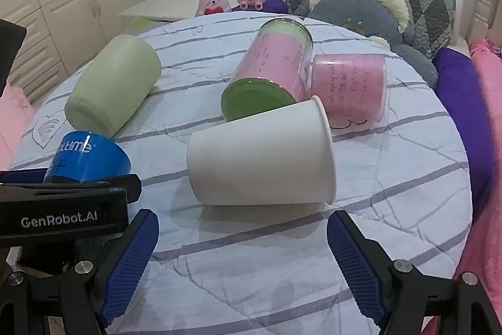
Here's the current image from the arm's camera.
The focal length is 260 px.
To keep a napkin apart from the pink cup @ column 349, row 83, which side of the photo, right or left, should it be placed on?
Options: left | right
left

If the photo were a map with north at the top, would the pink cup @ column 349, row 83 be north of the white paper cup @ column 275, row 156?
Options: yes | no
yes

